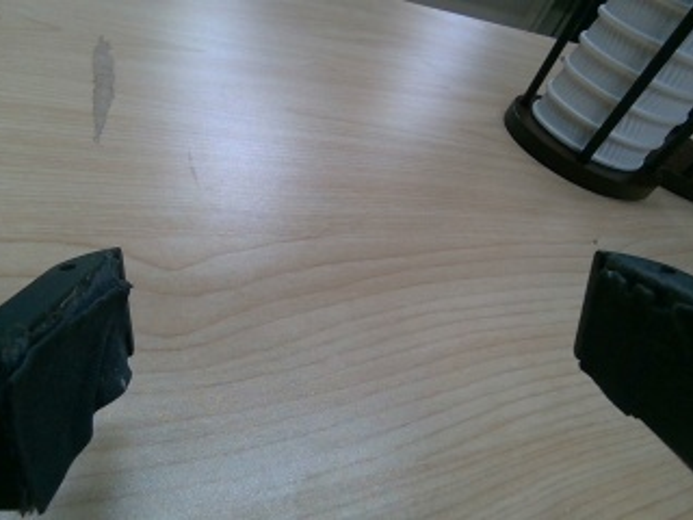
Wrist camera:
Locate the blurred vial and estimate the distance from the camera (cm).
Not in frame

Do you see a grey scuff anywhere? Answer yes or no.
Yes

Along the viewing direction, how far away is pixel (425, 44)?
40.1 cm

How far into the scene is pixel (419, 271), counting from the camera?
18.5 cm

